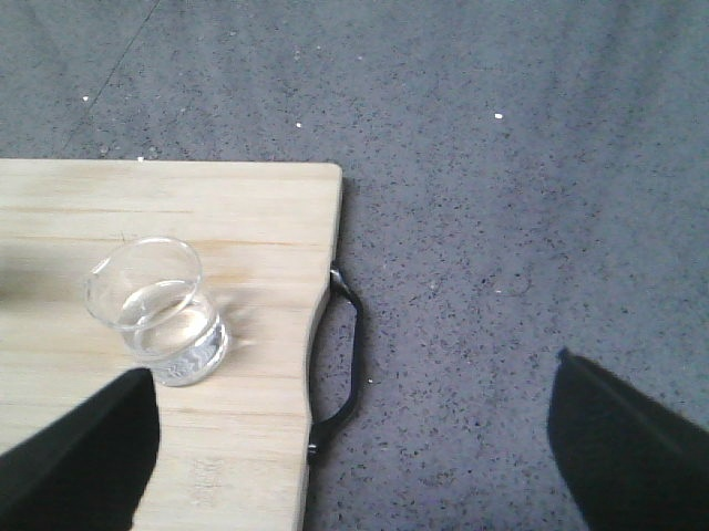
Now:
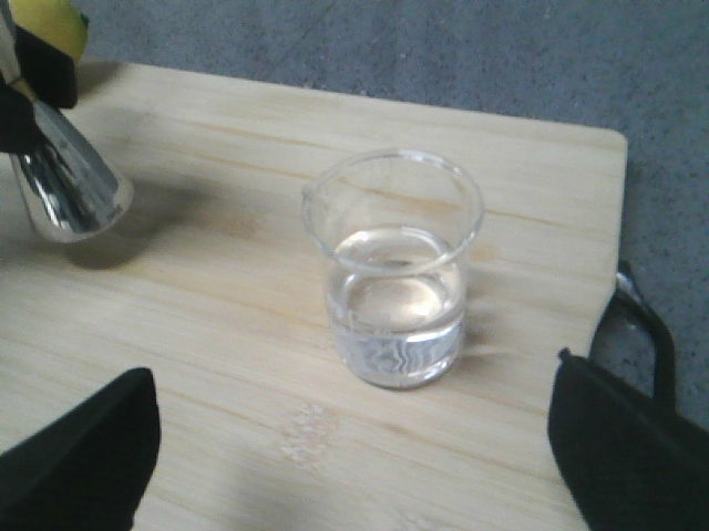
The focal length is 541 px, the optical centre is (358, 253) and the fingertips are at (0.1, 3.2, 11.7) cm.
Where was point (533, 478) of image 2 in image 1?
[273, 416]
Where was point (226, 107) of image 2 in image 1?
[32, 188]
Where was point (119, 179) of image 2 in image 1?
out of view
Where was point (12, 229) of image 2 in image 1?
out of view
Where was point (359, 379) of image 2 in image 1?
[163, 385]
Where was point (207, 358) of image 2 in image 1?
[50, 397]
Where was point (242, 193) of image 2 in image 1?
[56, 263]
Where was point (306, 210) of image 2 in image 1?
[87, 291]
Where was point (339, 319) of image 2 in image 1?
[138, 352]
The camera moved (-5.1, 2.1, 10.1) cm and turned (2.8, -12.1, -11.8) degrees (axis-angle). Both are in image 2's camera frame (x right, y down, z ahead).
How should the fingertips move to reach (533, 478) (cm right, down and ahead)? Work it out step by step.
Match in image 1: (273, 416)
Lens distortion: small
With the camera's turn undone = (273, 416) rotated by (-2.8, 12.1, 11.8) degrees = (353, 433)
Shift in x = 353 − 533 = -180 px
Pixels from centre = 353 − 358 = -5 px
Depth = (focal length × move right − pixels from centre × move ahead) / shift = (541 × (-5.1) − (-5) × 10.1) / (-180) = (-2759.1 − (-50.5)) / (-180) = -2708.6 / (-180) = 15.0 cm
Right of the camera = (x − centre x) × depth / focal length = (533 − 358) × 15.0 / 541 = 4.9 cm
Down from the camera = (y − centre y) × depth / focal length = (478 − 253) × 15.0 / 541 = 6.2 cm
Offset = (right, down, depth) − fingertips = (4.9, 6.2, 15.0) − (0.1, 3.2, 11.7) = (4.8, 3.0, 3.3) cm
Would the fingertips close on that exact spot? no
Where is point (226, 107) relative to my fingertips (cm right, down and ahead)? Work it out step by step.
Match in image 1: (32, 188)
Lens distortion: small
With the camera's turn undone = (32, 188) rotated by (-2.8, 12.1, 11.8) degrees = (188, 172)
Shift in y = 172 − 107 = 65 px
Pixels from centre = 172 − 253 = -81 px
Depth = (focal length × move down − pixels from centre × move ahead) / shift = (541 × 2.1 − (-81) × 10.1) / 65 = (1136.1 − (-818.1)) / 65 = 1954.2 / 65 = 30.1 cm
Right of the camera = (x − centre x) × depth / focal length = (226 − 358) × 30.1 / 541 = -7.3 cm
Down from the camera = (y − centre y) × depth / focal length = (107 − 253) × 30.1 / 541 = -8.1 cm
Offset = (right, down, depth) − fingertips = (-7.3, -8.1, 30.1) − (0.1, 3.2, 11.7) = (-7.4, -11.3, 18.4) cm
Would the fingertips close on that exact spot? no
